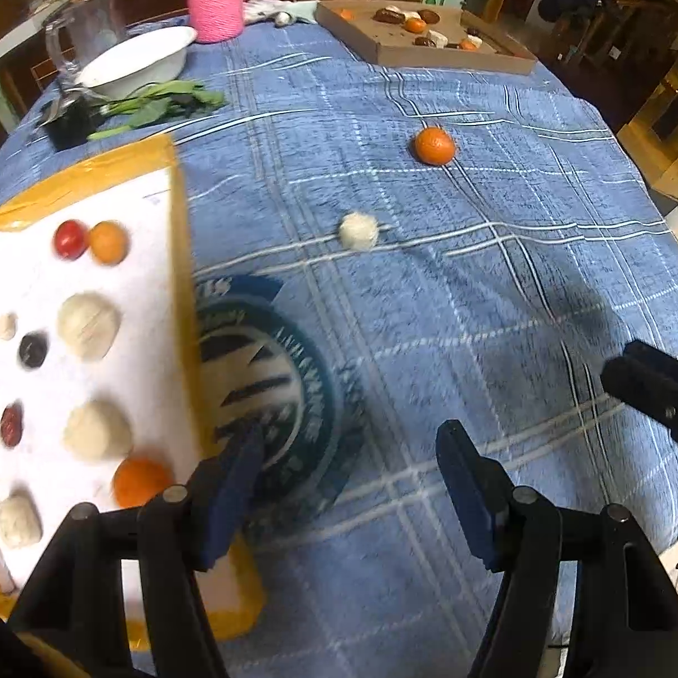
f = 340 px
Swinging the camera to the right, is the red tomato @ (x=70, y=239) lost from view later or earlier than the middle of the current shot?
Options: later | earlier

earlier

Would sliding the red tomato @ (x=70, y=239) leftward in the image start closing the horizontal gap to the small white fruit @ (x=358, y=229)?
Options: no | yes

no

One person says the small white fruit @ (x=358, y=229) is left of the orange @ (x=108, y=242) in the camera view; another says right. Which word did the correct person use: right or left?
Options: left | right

right

